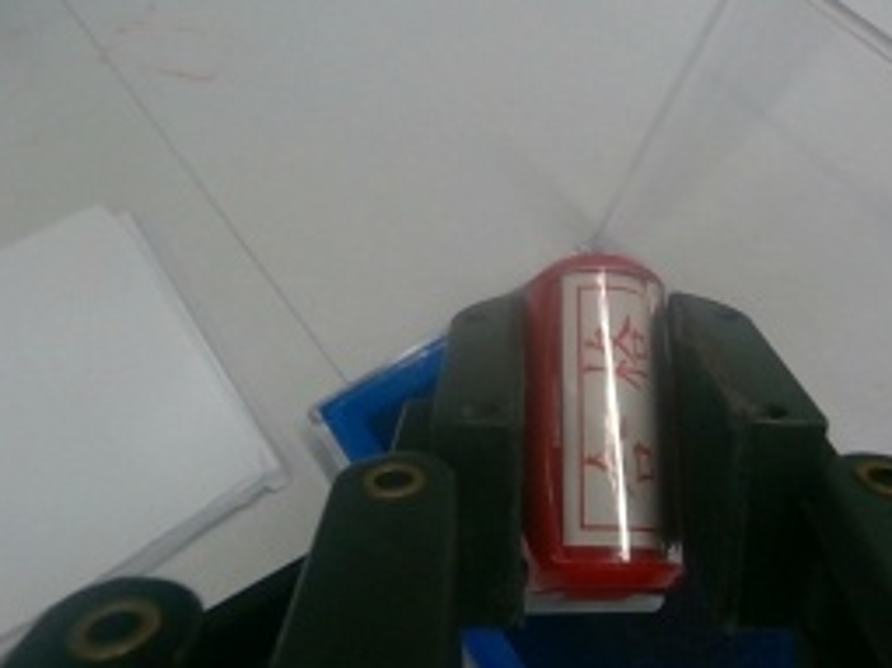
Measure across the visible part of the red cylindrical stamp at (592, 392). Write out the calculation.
Actual span ≈ 4.7 cm
Edge pixels: (584, 256), (606, 595)
Span in pixels = √((606 − 584)² + (595 − 256)²) = 340 px
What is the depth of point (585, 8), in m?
0.28
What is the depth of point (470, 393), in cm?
8.3
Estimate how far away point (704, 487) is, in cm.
8.5
